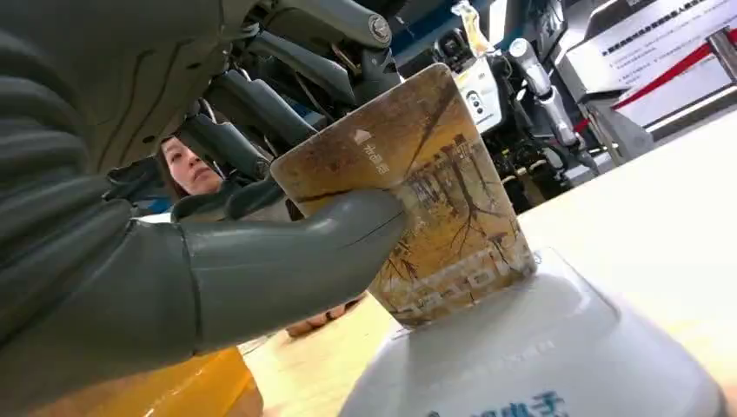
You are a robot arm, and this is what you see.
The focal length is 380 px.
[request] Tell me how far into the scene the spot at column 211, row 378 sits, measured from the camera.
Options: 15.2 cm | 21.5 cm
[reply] 21.5 cm
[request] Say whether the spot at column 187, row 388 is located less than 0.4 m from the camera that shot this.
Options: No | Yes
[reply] Yes
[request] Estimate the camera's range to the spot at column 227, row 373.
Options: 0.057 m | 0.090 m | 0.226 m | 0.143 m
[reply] 0.226 m
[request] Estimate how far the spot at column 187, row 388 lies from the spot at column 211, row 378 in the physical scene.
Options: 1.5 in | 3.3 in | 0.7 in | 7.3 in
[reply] 0.7 in
